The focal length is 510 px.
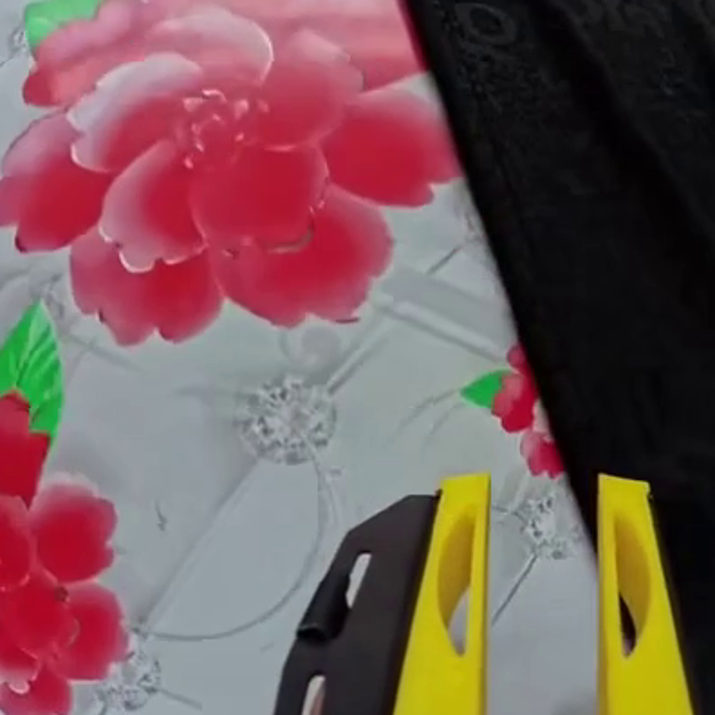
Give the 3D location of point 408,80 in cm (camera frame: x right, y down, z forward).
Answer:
(1.3, -12.1, 21.3)

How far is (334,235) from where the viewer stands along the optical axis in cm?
20.0

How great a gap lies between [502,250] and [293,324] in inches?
3.50

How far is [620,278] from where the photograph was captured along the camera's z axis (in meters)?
0.21

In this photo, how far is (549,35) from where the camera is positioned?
0.742ft

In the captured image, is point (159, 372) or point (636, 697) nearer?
point (636, 697)

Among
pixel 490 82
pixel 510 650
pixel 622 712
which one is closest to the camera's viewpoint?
pixel 622 712

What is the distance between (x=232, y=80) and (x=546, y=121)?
0.450ft

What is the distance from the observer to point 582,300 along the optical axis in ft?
0.69

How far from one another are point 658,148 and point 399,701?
273mm

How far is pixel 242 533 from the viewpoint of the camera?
18.1 centimetres

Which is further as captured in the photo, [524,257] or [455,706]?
[524,257]

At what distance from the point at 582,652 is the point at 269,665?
0.451 feet

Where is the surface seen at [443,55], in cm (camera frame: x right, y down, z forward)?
(2.7, -13.7, 21.4)

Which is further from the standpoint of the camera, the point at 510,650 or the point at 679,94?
the point at 679,94

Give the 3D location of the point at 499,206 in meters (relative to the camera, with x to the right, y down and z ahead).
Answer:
(0.055, -0.065, 0.209)

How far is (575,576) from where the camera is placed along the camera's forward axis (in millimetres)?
191

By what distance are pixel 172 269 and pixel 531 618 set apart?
0.651ft

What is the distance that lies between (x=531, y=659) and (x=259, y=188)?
22.2 cm

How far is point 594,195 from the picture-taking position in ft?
0.71

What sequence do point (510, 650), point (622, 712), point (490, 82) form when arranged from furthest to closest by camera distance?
point (490, 82), point (510, 650), point (622, 712)

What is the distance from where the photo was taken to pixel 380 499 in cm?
18.9

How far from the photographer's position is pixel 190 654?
171mm
